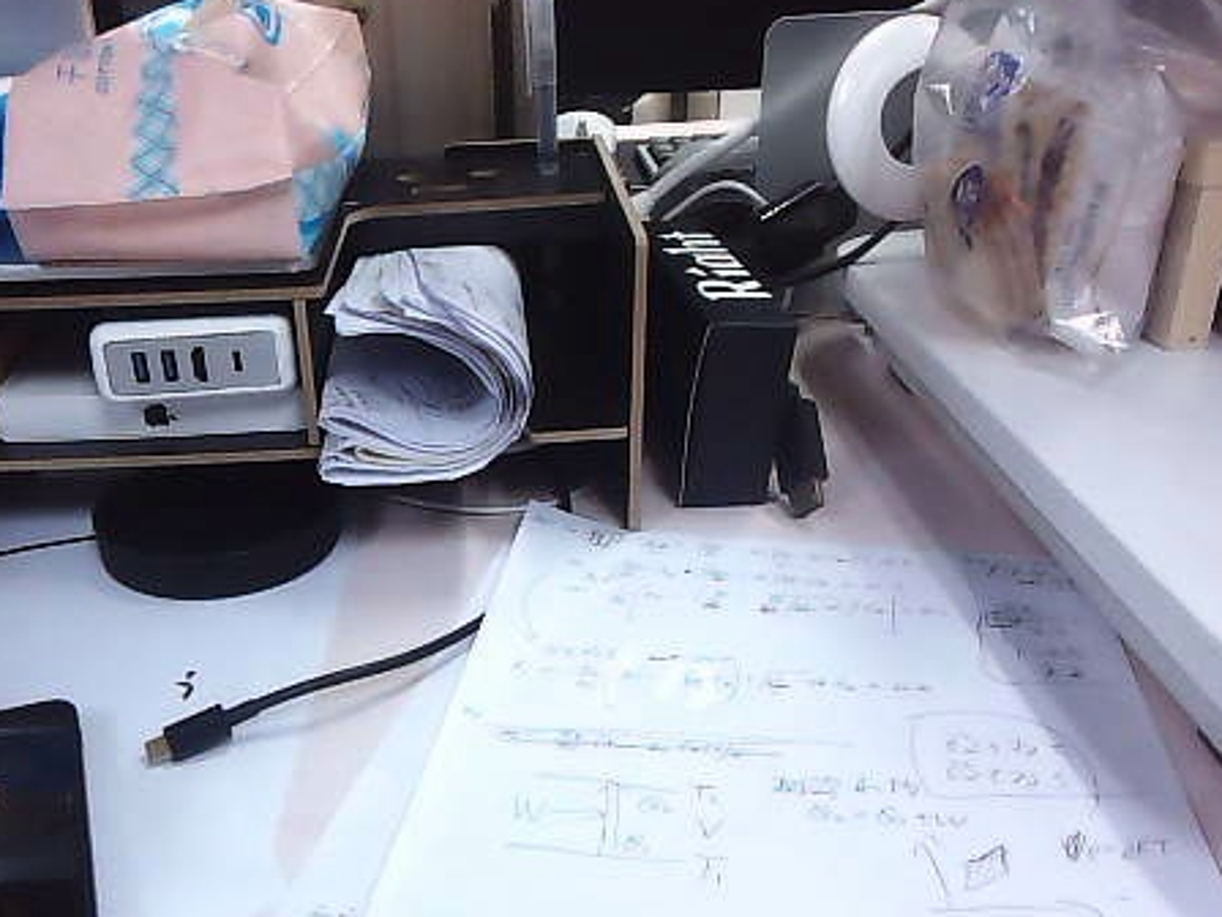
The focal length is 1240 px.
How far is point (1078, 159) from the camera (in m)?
0.454
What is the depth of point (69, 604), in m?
0.474
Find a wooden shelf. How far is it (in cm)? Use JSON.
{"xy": [96, 285], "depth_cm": 46.2}
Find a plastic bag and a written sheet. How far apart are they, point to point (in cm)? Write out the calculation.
Plastic bag: pixel (1078, 91), depth: about 45.5 cm
Written sheet: pixel (836, 885), depth: about 32.2 cm
Difference in the image plane: about 28.4 cm
Depth difference = 45.5 - 32.2 = 13.3 cm
Total distance = sqrt(difference in the image plane^2 + depth difference^2) = sqrt(28.4^2 + 13.3^2) = 31.4 cm
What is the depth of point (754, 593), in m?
0.454
